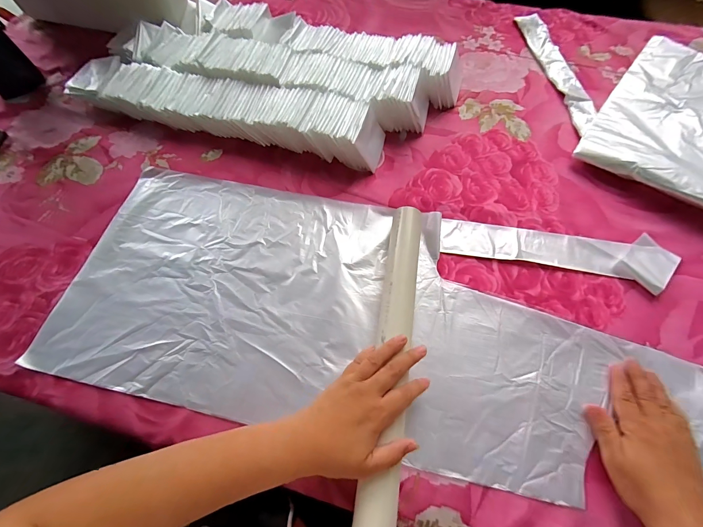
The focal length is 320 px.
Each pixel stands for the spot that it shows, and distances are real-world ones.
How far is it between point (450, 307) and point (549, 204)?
0.223 m

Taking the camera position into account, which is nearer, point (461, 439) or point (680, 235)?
point (461, 439)

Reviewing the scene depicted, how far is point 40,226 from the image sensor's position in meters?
0.439

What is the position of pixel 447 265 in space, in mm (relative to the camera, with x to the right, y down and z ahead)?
(127, 2, 426)

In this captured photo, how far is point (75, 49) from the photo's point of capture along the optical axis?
0.569 meters

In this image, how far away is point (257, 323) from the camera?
0.397 metres

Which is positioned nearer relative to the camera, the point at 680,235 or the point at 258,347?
the point at 258,347

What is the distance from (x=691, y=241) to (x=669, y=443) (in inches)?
11.09

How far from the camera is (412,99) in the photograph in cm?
48.4

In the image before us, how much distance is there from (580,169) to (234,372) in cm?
56.4

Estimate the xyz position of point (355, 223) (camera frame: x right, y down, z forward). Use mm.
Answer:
(6, -57, 456)

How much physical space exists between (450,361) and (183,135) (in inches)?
20.97

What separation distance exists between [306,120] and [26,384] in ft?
1.574

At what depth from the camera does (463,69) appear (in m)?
0.589

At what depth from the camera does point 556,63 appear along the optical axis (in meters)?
0.581

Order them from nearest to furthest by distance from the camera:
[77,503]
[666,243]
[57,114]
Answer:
[77,503]
[666,243]
[57,114]

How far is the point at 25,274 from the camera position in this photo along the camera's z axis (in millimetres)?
411

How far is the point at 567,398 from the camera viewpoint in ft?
1.155

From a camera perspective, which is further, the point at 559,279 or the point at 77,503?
the point at 559,279

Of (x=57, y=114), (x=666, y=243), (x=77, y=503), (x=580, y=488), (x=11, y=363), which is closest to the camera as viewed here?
(x=77, y=503)

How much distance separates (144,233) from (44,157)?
9.16 inches

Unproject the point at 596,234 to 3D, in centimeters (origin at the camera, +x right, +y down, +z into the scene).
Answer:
(33.6, -3.9, 44.0)

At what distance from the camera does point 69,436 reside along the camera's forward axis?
810mm
